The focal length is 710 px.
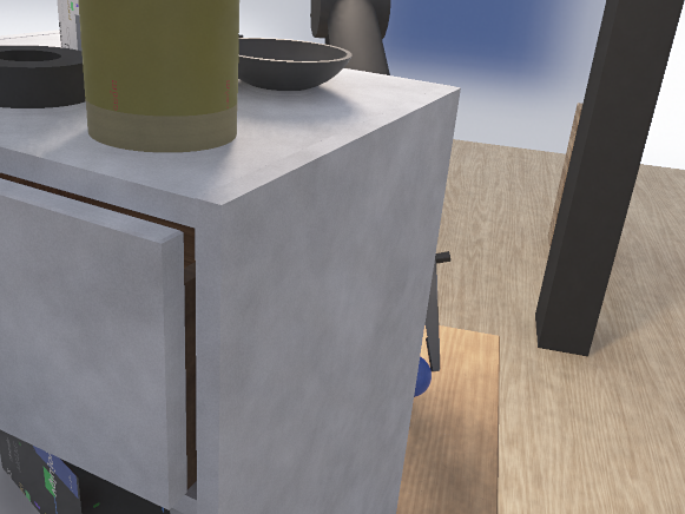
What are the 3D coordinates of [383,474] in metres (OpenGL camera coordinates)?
(0.031, -0.166, -0.539)

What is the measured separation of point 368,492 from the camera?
0.51 meters

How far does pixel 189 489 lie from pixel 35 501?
0.681ft

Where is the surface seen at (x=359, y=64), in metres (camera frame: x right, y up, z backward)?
(0.017, 0.200, -0.733)

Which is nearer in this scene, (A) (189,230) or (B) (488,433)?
(A) (189,230)

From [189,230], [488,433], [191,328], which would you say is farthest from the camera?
[488,433]

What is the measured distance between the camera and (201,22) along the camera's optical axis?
0.890ft

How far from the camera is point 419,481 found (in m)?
0.73

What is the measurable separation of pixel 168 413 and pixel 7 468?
0.910 ft

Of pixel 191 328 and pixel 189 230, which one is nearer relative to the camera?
pixel 191 328

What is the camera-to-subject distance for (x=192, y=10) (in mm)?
267

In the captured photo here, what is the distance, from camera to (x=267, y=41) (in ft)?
1.49

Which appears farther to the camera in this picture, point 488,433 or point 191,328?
point 488,433

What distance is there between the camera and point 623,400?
2261mm

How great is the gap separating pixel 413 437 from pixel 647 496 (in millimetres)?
1364

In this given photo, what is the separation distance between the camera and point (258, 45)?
45.1 centimetres

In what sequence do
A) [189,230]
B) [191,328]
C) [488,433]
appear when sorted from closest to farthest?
[191,328] < [189,230] < [488,433]

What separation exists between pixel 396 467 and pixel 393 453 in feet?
0.10

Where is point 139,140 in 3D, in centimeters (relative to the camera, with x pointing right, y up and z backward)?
(-8.1, 4.7, -28.3)

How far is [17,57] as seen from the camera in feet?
1.18

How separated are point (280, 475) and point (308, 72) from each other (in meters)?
0.21

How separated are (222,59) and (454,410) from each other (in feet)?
2.11

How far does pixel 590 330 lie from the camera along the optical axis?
96.15 inches
